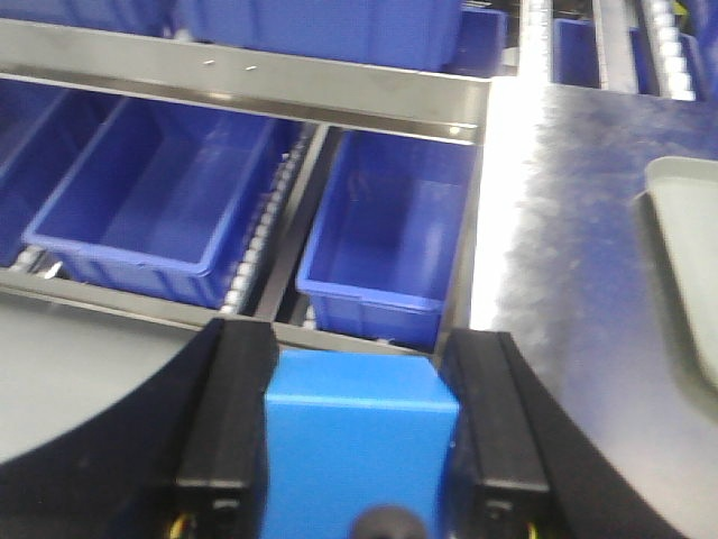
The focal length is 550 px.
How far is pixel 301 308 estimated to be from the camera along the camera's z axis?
1.108 meters

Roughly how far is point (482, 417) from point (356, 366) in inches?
1.18

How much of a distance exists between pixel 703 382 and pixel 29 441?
1.163 metres

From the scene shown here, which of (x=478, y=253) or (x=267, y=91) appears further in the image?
(x=267, y=91)

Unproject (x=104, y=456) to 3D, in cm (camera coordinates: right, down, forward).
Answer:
(-3.0, 2.7, 7.0)

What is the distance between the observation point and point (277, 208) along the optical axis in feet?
4.193

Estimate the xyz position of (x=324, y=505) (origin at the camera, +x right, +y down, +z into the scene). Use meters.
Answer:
(-0.004, 0.045, 0.095)

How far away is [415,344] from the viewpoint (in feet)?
3.299

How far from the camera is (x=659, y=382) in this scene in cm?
34.7

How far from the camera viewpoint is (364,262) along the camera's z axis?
3.786 feet

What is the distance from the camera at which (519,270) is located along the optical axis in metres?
0.412

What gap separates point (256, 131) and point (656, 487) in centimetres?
121.5

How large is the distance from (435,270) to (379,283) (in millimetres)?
124

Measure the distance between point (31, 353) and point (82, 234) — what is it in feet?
1.016

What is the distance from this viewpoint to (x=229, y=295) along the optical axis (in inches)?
43.68

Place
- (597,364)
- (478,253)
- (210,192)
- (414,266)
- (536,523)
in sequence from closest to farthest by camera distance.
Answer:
(536,523) → (597,364) → (478,253) → (414,266) → (210,192)

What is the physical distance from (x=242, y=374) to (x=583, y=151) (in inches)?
19.64

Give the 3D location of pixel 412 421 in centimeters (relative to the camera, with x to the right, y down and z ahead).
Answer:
(1.1, 3.0, 9.3)

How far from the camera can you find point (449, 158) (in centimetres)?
129.1

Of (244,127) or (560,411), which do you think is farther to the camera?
(244,127)

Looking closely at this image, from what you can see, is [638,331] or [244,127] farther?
[244,127]

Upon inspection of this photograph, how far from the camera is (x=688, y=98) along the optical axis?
63.5 centimetres

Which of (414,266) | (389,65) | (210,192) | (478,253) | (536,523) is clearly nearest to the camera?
(536,523)
